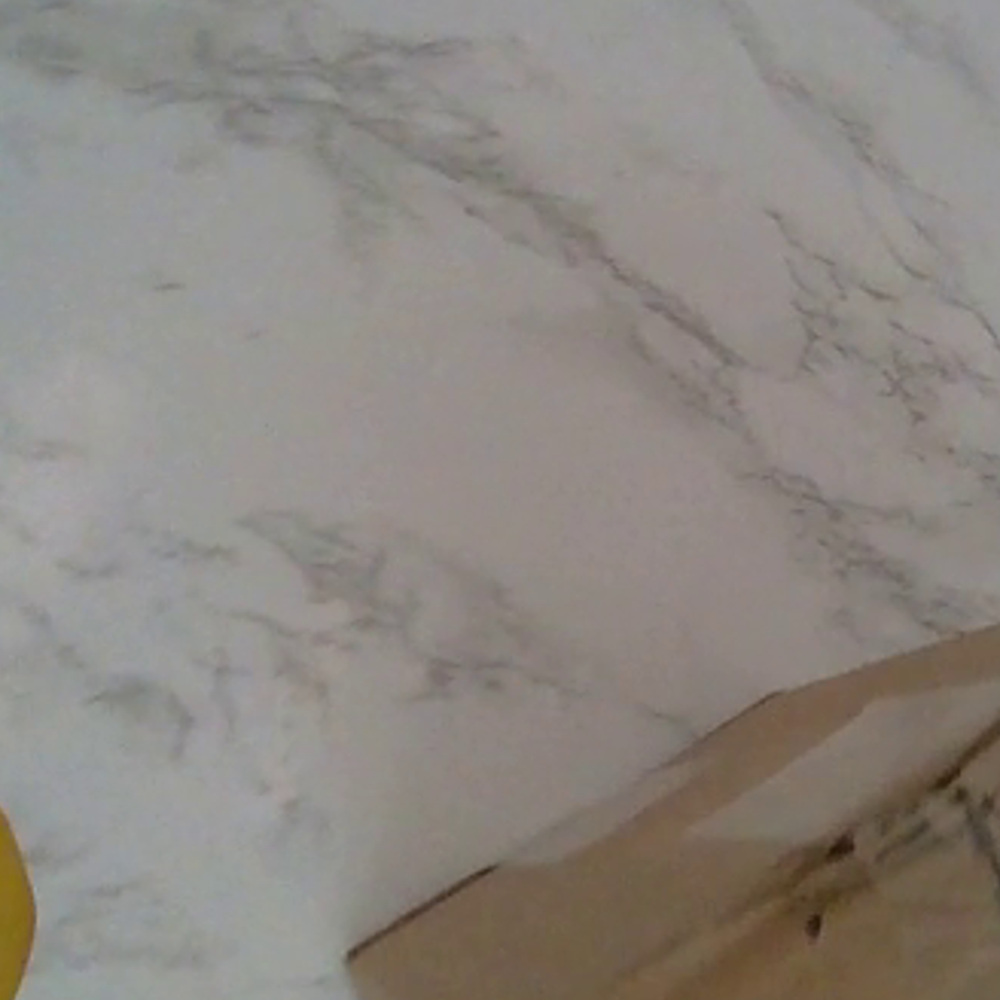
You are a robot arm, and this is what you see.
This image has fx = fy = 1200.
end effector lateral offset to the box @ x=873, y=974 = 3 centimetres to the right
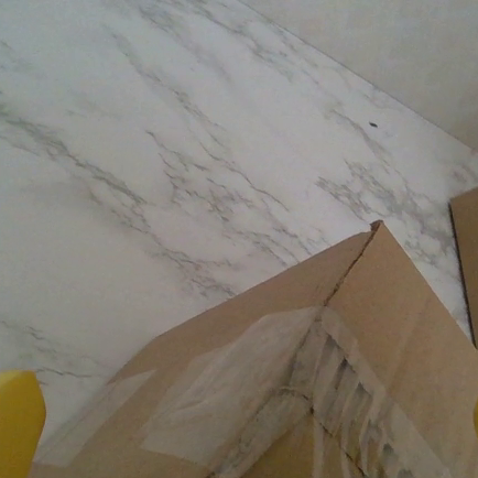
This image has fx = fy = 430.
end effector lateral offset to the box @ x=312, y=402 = 1 centimetre to the right
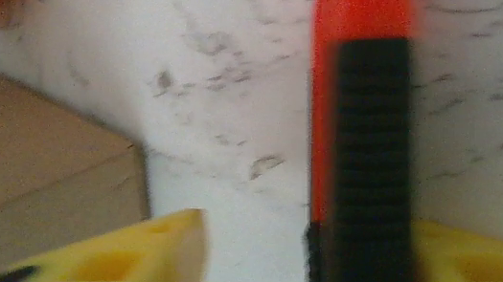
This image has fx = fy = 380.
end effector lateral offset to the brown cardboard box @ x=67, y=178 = 7 centimetres to the left
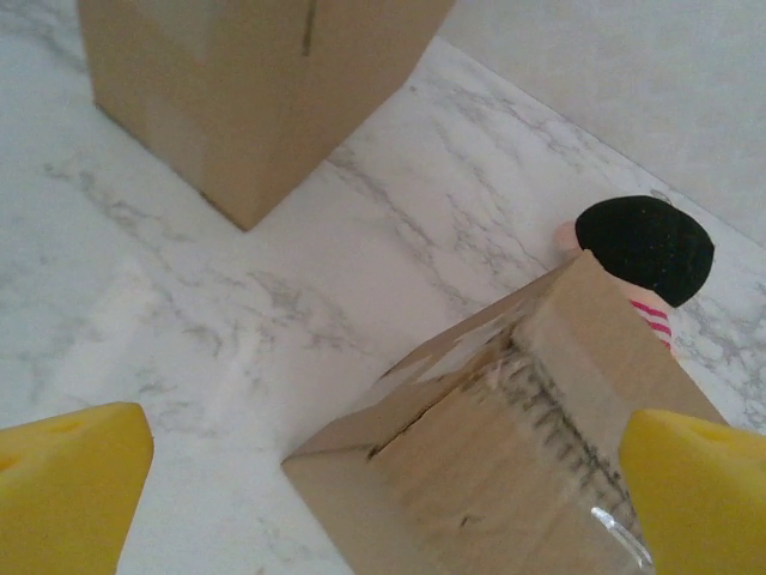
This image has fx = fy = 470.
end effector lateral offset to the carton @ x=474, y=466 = 3 centimetres to the right
